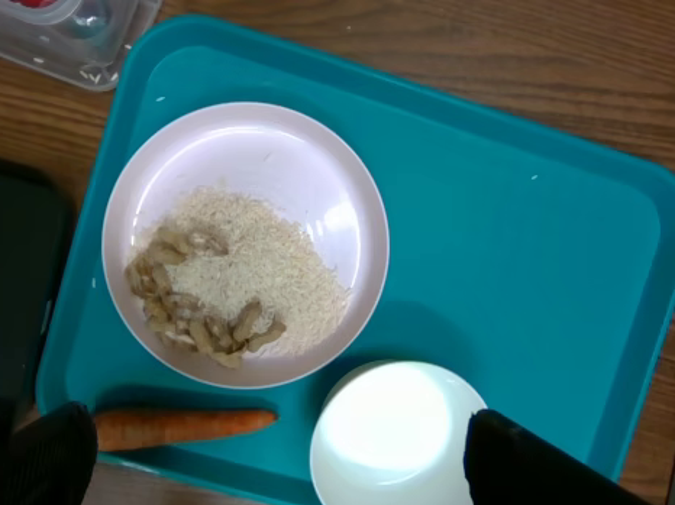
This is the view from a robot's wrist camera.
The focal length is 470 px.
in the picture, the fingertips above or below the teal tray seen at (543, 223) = below
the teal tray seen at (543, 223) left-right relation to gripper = right
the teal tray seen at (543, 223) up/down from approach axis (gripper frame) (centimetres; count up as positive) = -5.1
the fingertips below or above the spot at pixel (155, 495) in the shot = above
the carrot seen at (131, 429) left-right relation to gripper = left
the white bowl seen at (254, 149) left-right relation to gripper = left
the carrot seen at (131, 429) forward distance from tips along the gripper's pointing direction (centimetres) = 15.1
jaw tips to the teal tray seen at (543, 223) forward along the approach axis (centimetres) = 24.3
